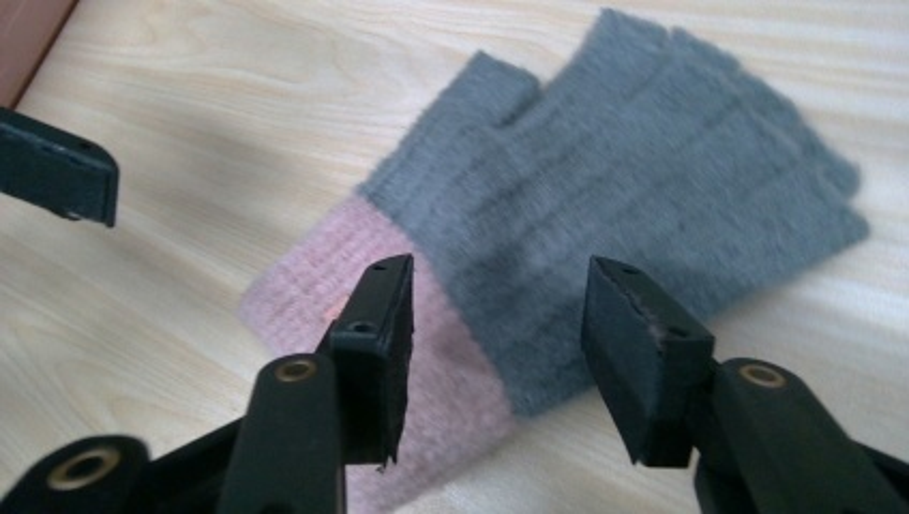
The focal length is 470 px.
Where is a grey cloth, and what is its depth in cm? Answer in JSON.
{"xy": [654, 165], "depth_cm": 13.7}
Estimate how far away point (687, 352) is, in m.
0.068
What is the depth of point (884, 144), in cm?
12.8
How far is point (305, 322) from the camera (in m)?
0.151
